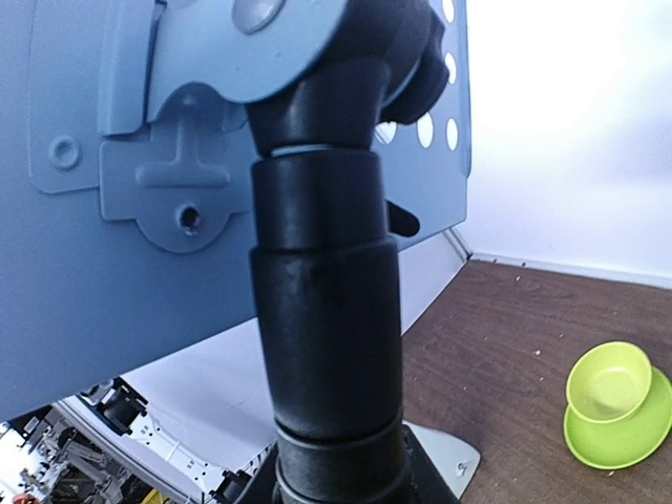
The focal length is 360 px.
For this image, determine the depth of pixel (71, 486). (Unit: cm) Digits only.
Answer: 256.8
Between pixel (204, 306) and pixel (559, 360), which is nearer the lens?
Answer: pixel (204, 306)
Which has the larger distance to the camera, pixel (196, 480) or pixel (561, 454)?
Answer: pixel (196, 480)
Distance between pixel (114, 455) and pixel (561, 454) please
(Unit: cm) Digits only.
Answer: 93.1
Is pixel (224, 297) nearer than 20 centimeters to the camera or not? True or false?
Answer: true
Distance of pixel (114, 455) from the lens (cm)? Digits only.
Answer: 65.5
